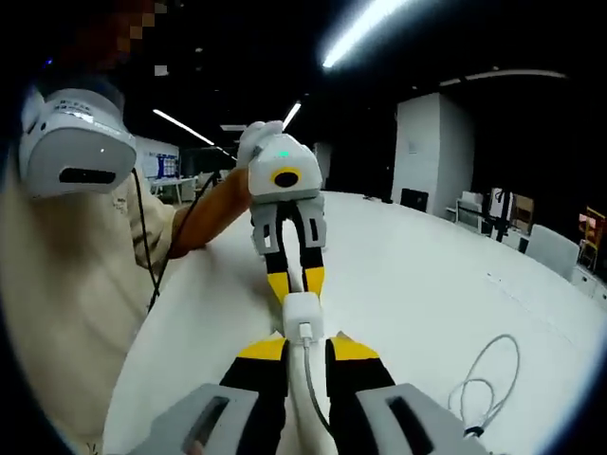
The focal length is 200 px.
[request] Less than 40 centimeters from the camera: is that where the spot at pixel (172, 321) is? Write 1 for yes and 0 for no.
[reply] 1
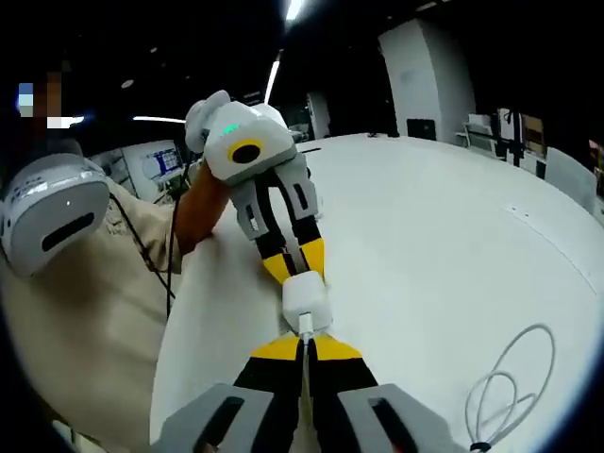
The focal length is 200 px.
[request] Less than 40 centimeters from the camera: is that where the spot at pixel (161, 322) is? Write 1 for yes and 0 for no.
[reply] 1
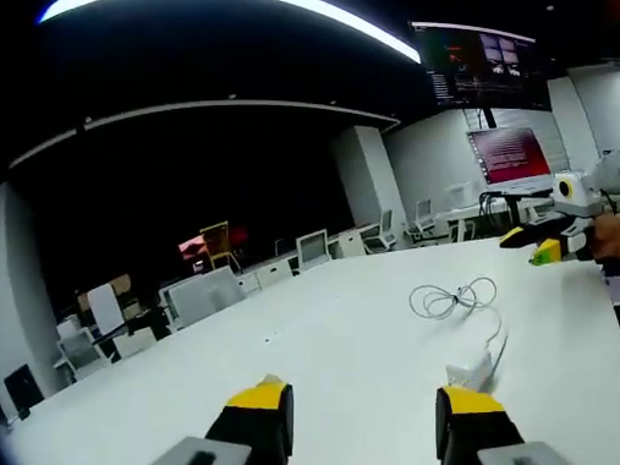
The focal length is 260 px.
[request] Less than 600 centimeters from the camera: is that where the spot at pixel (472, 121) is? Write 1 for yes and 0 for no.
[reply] 1
